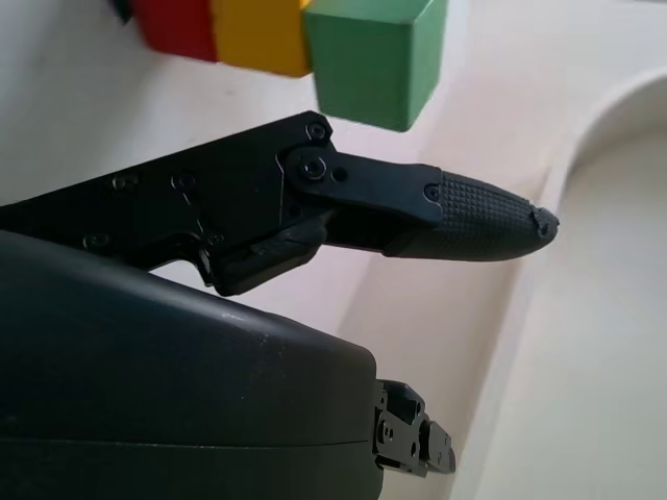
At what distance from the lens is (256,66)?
181mm

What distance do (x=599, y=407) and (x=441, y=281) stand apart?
0.253 m

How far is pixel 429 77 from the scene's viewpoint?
0.183m

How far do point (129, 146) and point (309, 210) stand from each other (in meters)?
0.178

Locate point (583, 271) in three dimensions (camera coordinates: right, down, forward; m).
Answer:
(0.339, 0.028, 0.573)

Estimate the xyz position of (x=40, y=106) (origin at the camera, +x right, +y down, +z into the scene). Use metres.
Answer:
(-0.132, -0.063, 0.177)

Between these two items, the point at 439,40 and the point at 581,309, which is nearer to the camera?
the point at 439,40

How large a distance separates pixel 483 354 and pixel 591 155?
35.7cm

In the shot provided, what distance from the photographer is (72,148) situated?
19.6 cm

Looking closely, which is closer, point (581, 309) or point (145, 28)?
point (145, 28)

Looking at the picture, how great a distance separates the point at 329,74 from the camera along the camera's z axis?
0.571ft

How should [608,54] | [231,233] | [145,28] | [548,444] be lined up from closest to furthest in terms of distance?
[231,233] < [145,28] < [548,444] < [608,54]

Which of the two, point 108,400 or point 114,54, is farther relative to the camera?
point 114,54

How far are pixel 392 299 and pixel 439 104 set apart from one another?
36.4 centimetres

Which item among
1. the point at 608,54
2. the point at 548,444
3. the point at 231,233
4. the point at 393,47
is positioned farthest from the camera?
the point at 608,54

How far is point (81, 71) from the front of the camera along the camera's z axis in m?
0.188

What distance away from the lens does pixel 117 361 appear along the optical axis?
52 millimetres

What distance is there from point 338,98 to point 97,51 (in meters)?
0.117

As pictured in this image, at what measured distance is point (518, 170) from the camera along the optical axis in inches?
25.36

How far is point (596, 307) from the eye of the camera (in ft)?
1.809

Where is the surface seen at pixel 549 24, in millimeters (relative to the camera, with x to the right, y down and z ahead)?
(376, -411, 735)

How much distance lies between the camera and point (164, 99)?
0.770 ft
